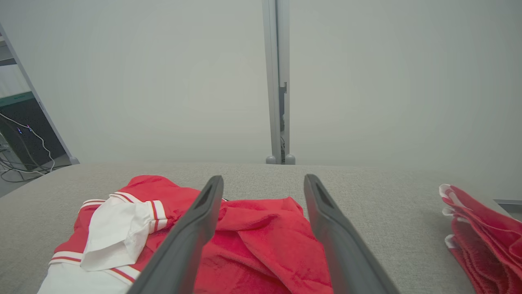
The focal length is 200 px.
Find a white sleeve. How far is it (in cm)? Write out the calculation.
Position in the image: (122, 219)
Edge pixels: (110, 268), (126, 202)
Span in the image = √((126 − 110)² + (268 − 202)²) = 68 px
Real span ≈ 8.6 cm
Depth = focal length × real span ÷ span in the image = 200 × 8.6 ÷ 68 = 25.3 cm
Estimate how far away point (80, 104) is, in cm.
80.7
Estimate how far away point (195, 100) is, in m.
0.72
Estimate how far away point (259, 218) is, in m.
0.20
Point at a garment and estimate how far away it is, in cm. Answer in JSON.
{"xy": [263, 257], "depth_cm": 17.8}
